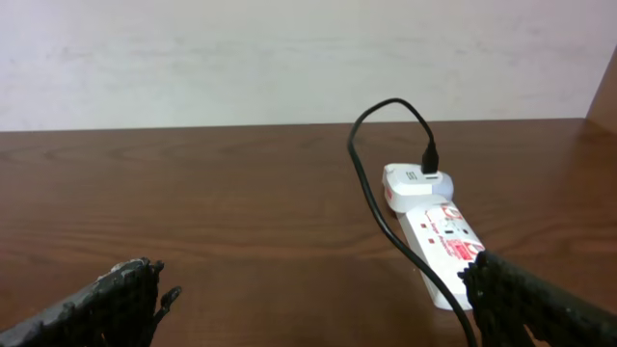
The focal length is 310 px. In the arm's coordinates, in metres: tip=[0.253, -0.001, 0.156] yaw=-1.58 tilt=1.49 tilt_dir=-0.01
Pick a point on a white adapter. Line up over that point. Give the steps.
White adapter: pixel (444, 242)
Going straight down, the gripper lands: below the image
Gap right in the image ≈ 0.128 m
Gap up in the image ≈ 0.161 m
Image right, in the arm's axes = (cos(yaw), sin(yaw)) = (cos(-1.58), sin(-1.58)) = (-0.009, -1.000)
Image up, in the arm's axes = (-sin(yaw), cos(yaw)) = (1.000, -0.009)
Move = gap right × image right + gap up × image up = 0.128 × (-0.009, -1.000) + 0.161 × (1.000, -0.009) = (0.160, -0.129) m
Target = tip + move = (0.253, -0.001) + (0.160, -0.129) = (0.413, -0.130) m
Distance to move = √(0.160² + (-0.129)²) = 0.206 m
Lined up before the move (within 0.02 m)? 0.206 ≥ 0.02, so no
